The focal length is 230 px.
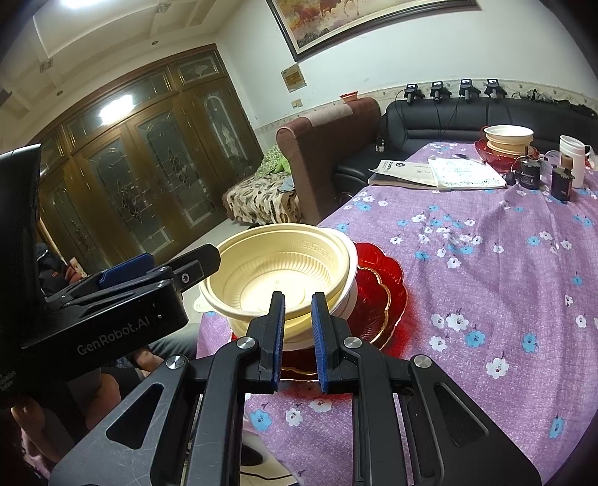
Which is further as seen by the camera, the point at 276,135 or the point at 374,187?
the point at 276,135

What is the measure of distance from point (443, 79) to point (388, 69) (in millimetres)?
466

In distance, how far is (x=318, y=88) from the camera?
195.1 cm

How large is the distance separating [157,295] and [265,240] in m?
0.20

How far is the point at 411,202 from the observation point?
1.315ft

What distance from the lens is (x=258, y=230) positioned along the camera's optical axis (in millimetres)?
268

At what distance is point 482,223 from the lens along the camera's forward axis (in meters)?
0.27

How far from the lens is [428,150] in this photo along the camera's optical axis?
58.9 centimetres

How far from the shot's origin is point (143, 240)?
97.71 inches

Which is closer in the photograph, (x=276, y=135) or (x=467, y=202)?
(x=467, y=202)

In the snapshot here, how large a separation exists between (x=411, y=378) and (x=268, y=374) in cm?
4.9

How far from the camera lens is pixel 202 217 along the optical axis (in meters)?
2.93

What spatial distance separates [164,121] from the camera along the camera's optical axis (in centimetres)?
230.1

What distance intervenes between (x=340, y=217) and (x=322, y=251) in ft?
0.67

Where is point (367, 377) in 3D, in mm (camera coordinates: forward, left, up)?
(61, -23, -42)

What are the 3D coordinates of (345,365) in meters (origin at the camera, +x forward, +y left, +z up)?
(0.072, -0.018, -0.043)

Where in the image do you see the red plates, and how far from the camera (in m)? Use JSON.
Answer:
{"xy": [381, 292], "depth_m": 0.239}

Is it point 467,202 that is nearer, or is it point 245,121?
point 467,202
